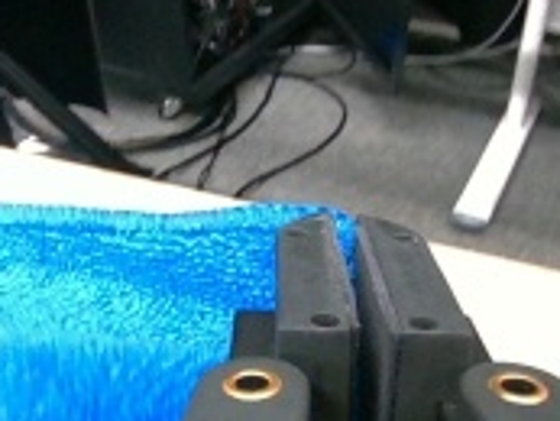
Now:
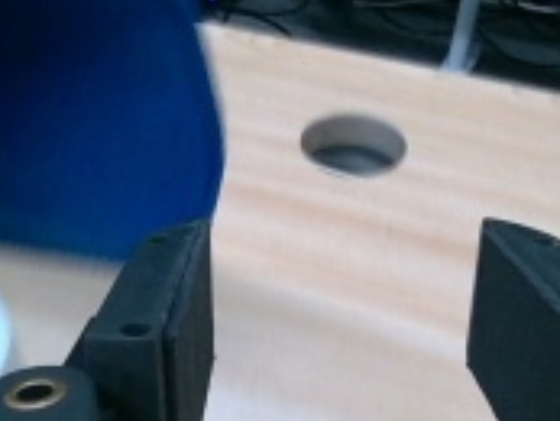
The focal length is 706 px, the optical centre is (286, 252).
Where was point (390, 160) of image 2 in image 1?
hidden
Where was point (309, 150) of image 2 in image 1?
hidden
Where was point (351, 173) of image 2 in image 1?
out of view
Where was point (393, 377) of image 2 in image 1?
out of view
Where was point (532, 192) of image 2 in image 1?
out of view
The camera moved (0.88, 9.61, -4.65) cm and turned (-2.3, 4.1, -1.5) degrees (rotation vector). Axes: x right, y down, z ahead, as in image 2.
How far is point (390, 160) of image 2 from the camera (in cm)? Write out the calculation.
In image 1: hidden, so can't triangulate
Depth ~ 33.8 cm
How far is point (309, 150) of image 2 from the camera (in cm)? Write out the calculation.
In image 1: hidden, so can't triangulate
Depth ~ 34.3 cm
